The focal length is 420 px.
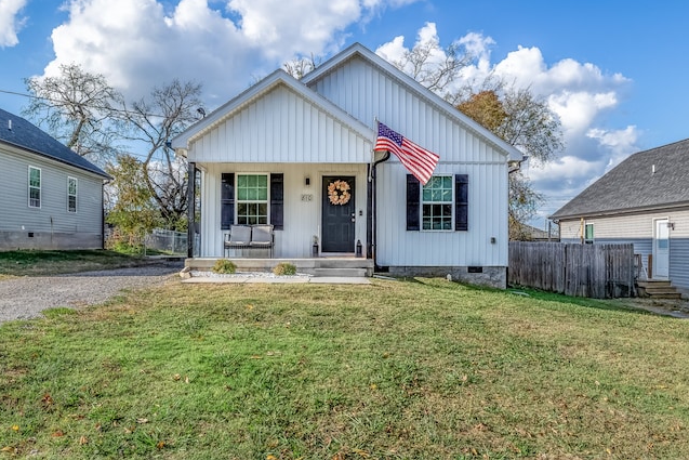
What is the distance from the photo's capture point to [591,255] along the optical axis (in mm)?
13013

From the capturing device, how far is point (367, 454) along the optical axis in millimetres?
2715

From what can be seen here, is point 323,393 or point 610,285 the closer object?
point 323,393

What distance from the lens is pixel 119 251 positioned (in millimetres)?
20014

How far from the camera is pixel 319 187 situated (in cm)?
1066

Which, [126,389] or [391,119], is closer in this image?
[126,389]

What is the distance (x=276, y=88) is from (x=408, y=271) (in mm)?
5338

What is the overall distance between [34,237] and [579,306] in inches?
700

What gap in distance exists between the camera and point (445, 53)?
2320 centimetres

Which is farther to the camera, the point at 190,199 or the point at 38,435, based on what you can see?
the point at 190,199

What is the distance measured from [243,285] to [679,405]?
20.4 ft

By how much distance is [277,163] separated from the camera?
33.1ft

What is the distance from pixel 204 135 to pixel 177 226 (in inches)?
756

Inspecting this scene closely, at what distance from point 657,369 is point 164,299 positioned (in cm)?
646

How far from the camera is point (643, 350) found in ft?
17.1

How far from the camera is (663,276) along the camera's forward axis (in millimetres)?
14696

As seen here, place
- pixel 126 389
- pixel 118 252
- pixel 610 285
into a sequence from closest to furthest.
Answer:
pixel 126 389 → pixel 610 285 → pixel 118 252

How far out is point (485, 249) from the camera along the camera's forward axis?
34.9ft

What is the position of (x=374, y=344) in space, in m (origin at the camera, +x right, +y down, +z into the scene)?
(0.33, 1.25, 4.60)

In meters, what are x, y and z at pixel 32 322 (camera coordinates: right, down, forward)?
(-3.75, 1.11, 5.07)

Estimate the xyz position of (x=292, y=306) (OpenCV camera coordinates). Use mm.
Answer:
(-745, 1103, 6048)

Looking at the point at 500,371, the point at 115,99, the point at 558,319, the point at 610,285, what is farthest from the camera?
the point at 115,99

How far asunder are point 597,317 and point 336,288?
14.8ft
